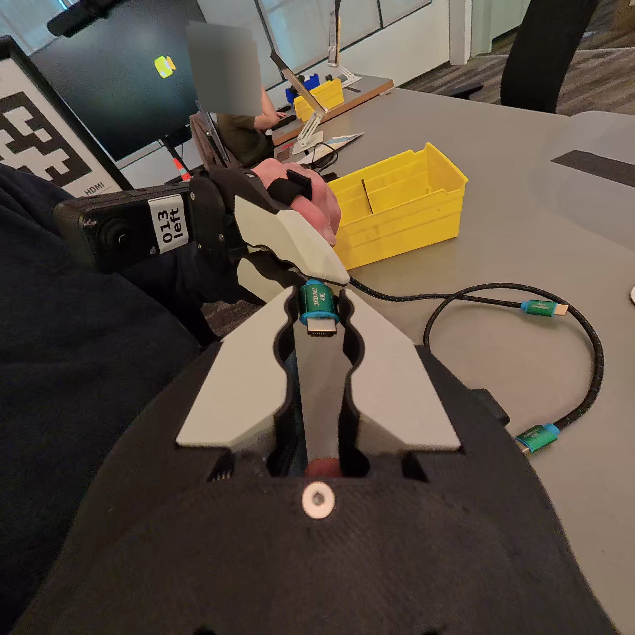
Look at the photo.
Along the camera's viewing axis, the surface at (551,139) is 0.58 m out.
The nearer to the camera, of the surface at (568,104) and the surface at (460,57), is the surface at (568,104).
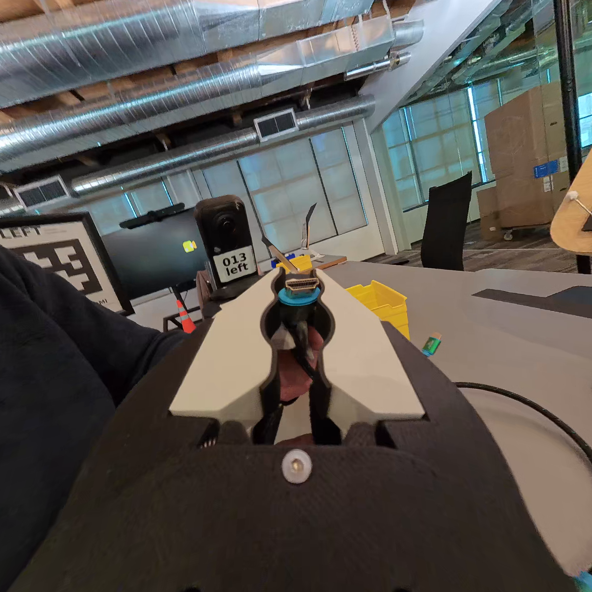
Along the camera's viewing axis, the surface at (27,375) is 0.26 m out.
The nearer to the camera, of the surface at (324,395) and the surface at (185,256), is the surface at (324,395).
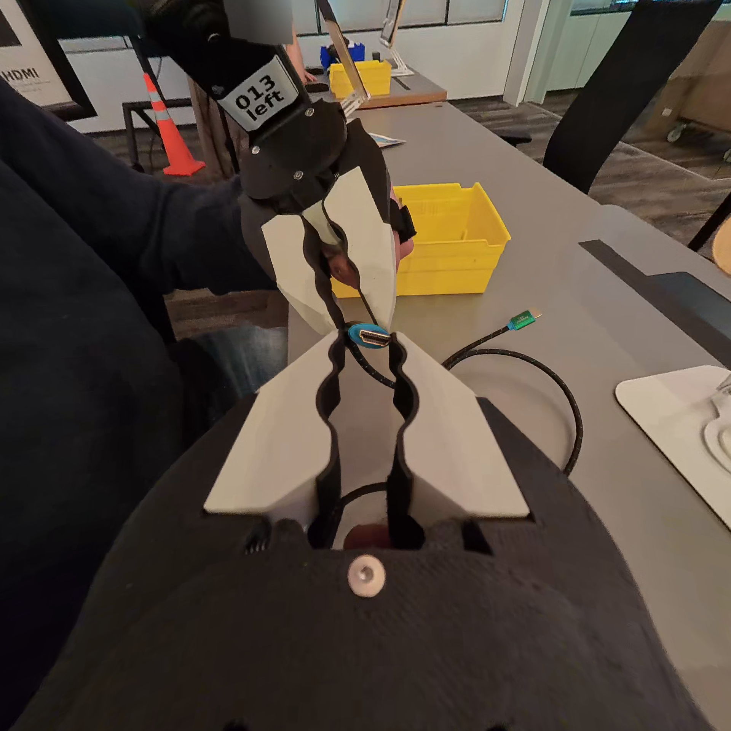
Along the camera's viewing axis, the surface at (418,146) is 1.07 m out.
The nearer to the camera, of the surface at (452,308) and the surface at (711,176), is the surface at (452,308).
